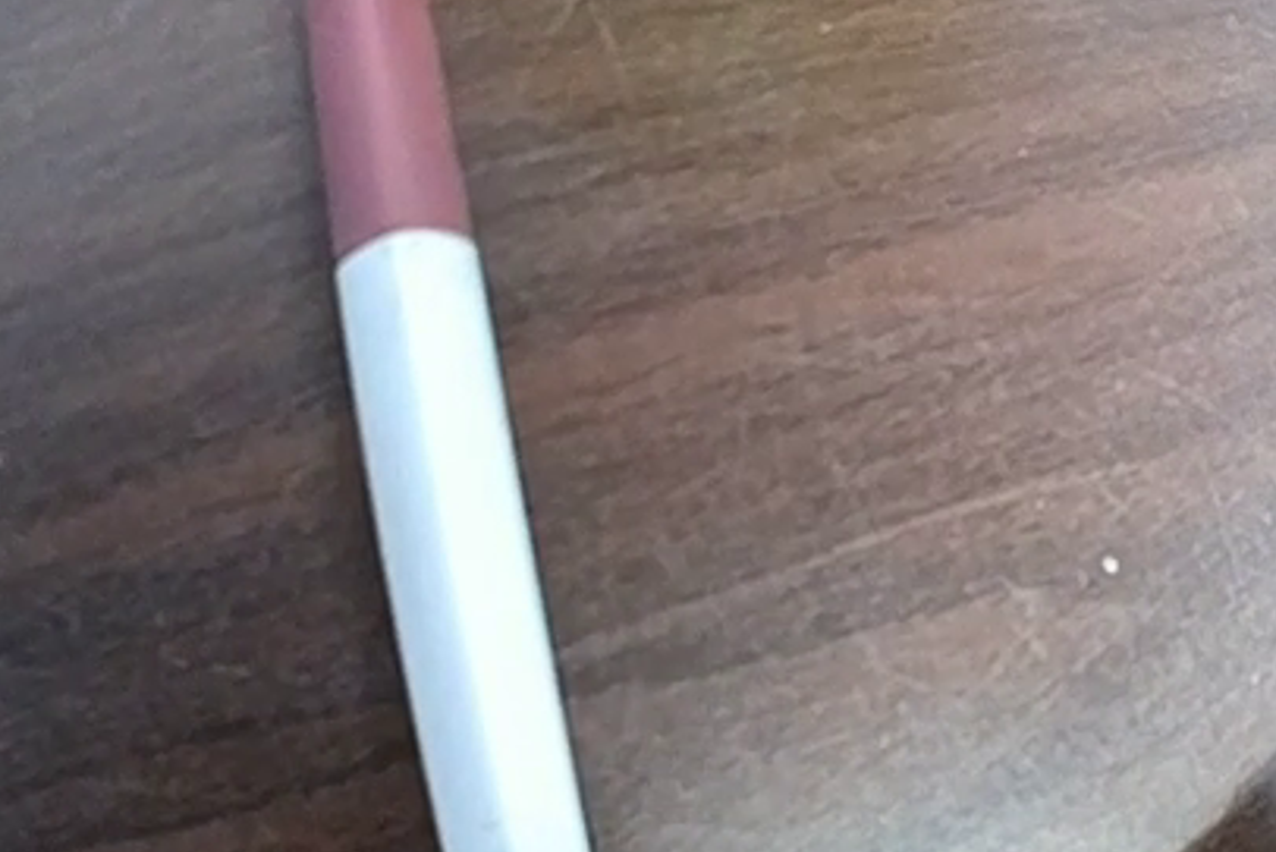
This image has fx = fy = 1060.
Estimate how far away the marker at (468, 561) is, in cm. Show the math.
Actual span ≈ 1.3 cm
Edges: (384, 577), (533, 549)
Span in pixels = √((533 - 384)² + (577 - 549)²) = 152 px
Depth = focal length · actual span / span in pixels = 1060 · 1.3 / 152 = 9.1 cm
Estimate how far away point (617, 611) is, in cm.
10.0
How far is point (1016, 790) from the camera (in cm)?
10.8
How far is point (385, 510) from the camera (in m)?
0.090
